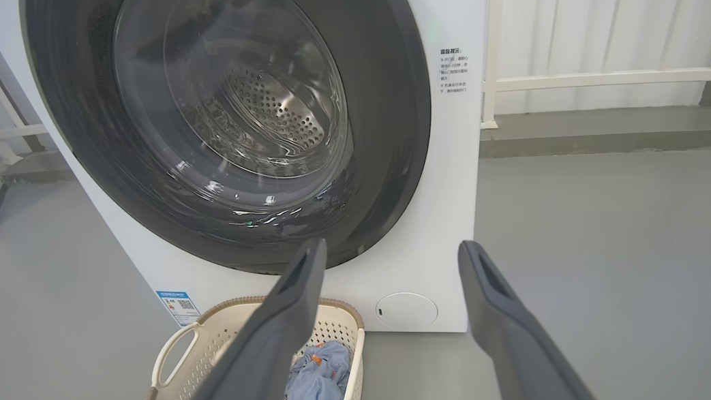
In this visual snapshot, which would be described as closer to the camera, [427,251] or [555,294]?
[427,251]

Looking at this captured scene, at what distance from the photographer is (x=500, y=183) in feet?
3.258

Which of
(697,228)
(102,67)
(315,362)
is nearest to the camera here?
(102,67)

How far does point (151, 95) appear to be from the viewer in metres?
0.445

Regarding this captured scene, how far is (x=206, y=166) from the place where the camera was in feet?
1.609

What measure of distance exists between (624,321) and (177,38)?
2.639ft

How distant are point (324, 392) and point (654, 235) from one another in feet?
2.552

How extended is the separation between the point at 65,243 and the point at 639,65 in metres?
1.914

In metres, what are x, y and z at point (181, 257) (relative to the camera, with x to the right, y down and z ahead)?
(-0.283, 0.095, 0.575)

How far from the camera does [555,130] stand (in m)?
1.103

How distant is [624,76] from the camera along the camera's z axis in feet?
3.379

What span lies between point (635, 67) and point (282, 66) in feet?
4.049

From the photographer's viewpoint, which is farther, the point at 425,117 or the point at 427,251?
the point at 427,251

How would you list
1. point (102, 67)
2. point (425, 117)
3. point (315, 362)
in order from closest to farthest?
1. point (425, 117)
2. point (102, 67)
3. point (315, 362)

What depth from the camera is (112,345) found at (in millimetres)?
710

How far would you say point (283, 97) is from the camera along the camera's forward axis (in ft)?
1.454

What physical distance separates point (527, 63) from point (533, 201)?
0.526 m

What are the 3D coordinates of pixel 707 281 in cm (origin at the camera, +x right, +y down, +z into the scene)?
(67.4, 15.8, 57.6)

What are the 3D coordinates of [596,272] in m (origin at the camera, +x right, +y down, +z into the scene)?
(0.489, 0.148, 0.648)

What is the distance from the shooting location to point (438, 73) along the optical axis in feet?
1.155

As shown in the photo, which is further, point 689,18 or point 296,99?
point 689,18

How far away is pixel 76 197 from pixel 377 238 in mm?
1403

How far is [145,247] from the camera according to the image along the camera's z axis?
0.574m
